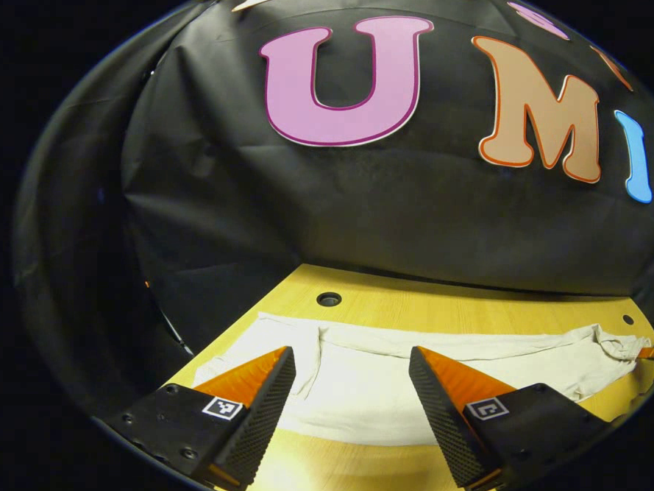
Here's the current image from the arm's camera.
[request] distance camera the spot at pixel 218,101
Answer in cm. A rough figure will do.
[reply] approx. 37 centimetres
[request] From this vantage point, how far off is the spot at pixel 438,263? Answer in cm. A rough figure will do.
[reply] approx. 42 centimetres
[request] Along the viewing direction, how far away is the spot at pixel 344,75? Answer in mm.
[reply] approx. 281 millimetres
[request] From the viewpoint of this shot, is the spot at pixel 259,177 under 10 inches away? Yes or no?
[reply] no
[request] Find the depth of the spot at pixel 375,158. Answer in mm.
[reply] approx. 349 millimetres
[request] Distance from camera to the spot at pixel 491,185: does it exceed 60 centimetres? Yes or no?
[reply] no
